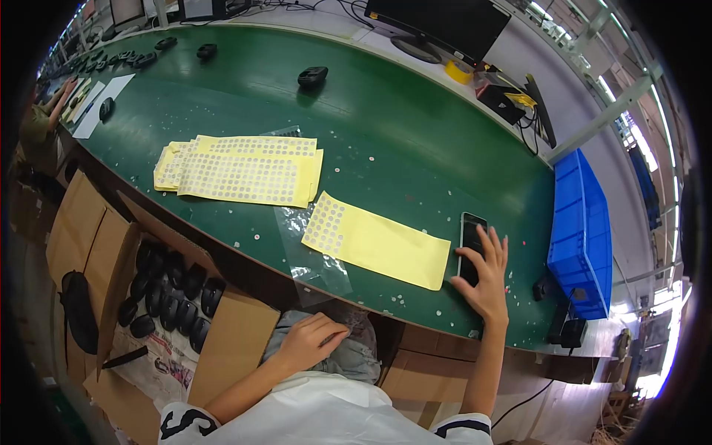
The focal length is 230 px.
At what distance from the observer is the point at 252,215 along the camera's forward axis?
1.144 ft

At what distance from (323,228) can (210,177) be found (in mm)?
229

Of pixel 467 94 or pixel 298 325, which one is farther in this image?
pixel 467 94

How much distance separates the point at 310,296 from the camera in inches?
13.06

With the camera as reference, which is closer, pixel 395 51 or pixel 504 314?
pixel 504 314

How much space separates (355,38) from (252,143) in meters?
0.583

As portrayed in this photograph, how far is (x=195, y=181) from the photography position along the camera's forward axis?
32.7cm

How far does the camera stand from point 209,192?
336mm

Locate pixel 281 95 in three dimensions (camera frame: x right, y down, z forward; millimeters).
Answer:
(-164, -309, 453)

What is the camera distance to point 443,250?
38.7 centimetres

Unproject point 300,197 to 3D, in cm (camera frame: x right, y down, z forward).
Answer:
(-8.4, -4.9, 37.1)

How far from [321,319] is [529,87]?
1.020m

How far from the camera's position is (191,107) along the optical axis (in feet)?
1.258

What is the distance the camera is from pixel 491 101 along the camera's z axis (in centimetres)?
60.5

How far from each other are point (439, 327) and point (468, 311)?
7.5 cm

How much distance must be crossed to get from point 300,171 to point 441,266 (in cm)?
29.9

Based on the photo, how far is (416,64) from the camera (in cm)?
62.8

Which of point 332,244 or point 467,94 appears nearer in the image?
point 332,244

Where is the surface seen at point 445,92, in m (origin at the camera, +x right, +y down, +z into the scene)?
(0.325, -0.460, 0.634)

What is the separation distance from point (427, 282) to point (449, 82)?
27.50 inches

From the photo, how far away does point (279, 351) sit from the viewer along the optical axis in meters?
0.354
